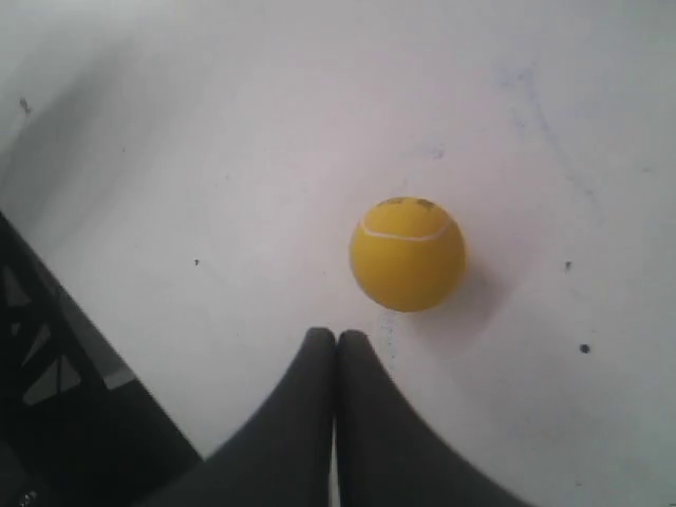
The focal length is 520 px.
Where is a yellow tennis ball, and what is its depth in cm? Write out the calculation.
Position in the image: (407, 248)
Opposite edges: (366, 213), (447, 294)
Apparent size = sqrt((447 - 366)^2 + (294 - 213)^2) = 115 px
Real size ≈ 5.5 cm
Depth = focal length * real size / apparent size = 520 * 5.5 / 115 = 24.9 cm
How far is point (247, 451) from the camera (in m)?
0.070
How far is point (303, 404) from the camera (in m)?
0.084
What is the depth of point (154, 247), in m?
0.349
